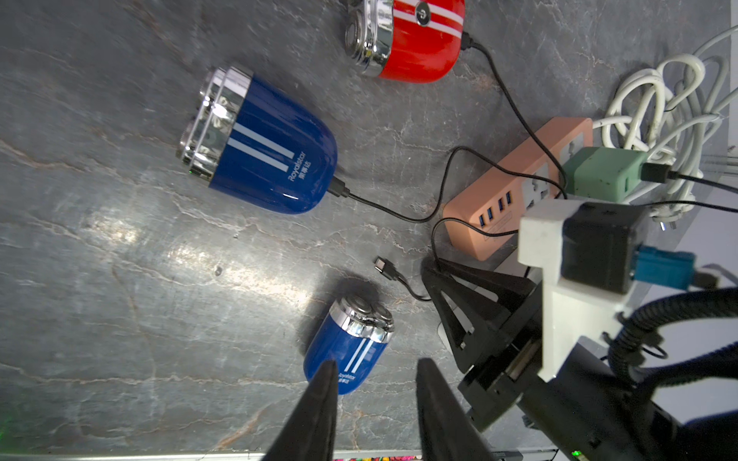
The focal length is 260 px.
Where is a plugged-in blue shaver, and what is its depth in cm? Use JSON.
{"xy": [257, 146], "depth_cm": 12.1}
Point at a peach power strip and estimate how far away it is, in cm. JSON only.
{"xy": [493, 204], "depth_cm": 20.9}
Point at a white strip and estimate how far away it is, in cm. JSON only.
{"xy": [239, 127], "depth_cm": 11.5}
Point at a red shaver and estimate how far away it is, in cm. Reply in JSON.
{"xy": [403, 35], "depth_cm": 13.6}
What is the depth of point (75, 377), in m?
0.145
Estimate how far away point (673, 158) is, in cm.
32.8
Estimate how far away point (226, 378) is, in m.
0.185
